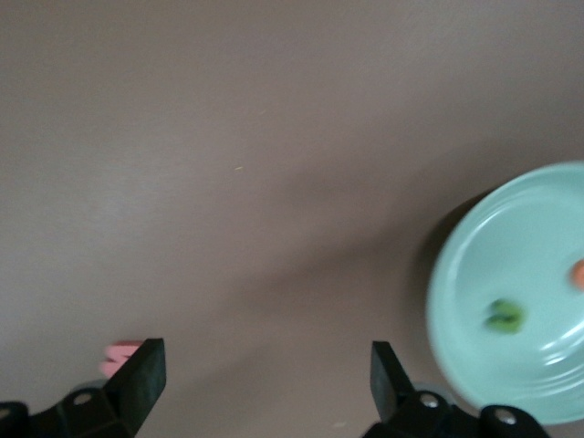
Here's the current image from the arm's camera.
(1) Which is the more distant of the surface at [441, 421] and the surface at [537, 190]?
1: the surface at [441, 421]
2: the surface at [537, 190]
Solution: 2
(2) How far away does the surface at [308, 16] sit from the point where this was shot?
1: 13.6 cm
2: 24.7 cm
3: 44.7 cm
4: 80.8 cm
Solution: 2
(3) distance from camera to the surface at [519, 311]?
1: 114.7 cm
2: 27.5 cm
3: 234.1 cm
4: 56.2 cm
Solution: 2
(4) Find the distance between the surface at [337, 136] and the camera.
1: 53.1 cm
2: 25.8 cm
Solution: 2
(5) Are the camera and the surface at [99, 302] separated by more than 41 cm?
1: No
2: Yes
Solution: 1
